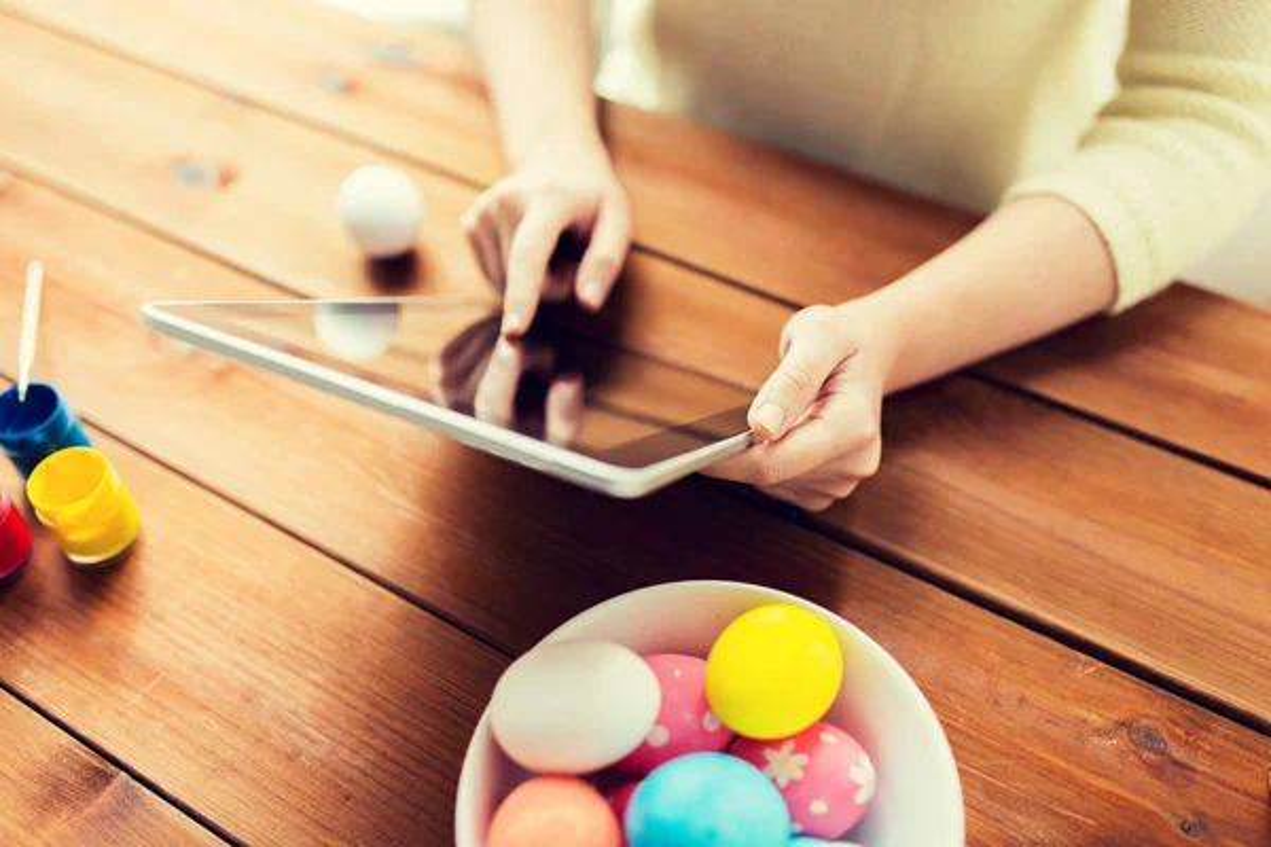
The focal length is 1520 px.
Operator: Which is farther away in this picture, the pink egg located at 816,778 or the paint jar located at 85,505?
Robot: The paint jar
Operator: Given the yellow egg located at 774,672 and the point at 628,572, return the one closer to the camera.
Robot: The yellow egg located at 774,672
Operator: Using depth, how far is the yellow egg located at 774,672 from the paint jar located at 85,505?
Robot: About 26.7cm
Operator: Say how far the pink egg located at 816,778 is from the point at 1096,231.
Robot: About 28.1cm
